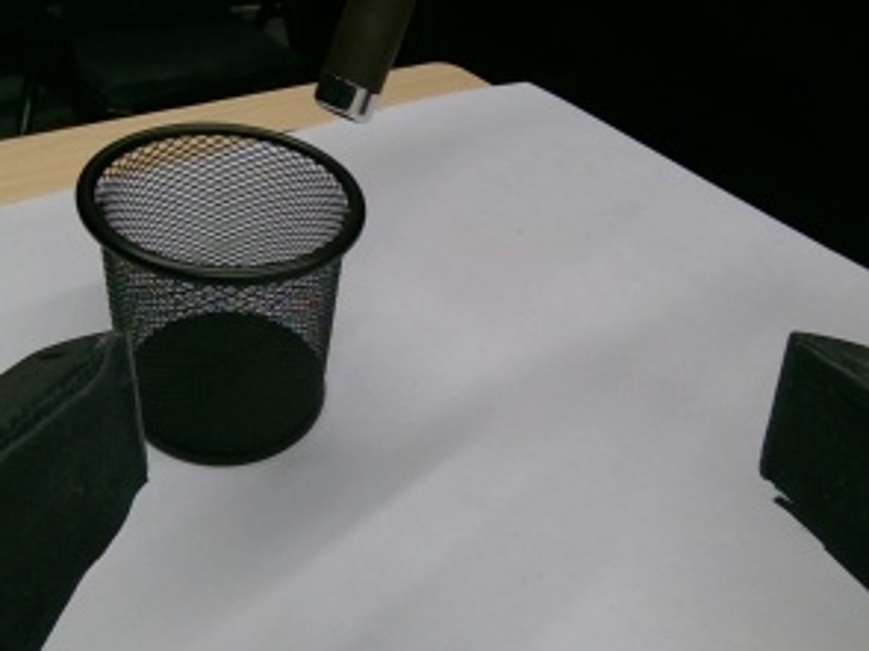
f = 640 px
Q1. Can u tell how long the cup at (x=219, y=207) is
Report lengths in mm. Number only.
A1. 126

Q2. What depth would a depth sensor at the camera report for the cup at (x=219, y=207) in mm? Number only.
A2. 243

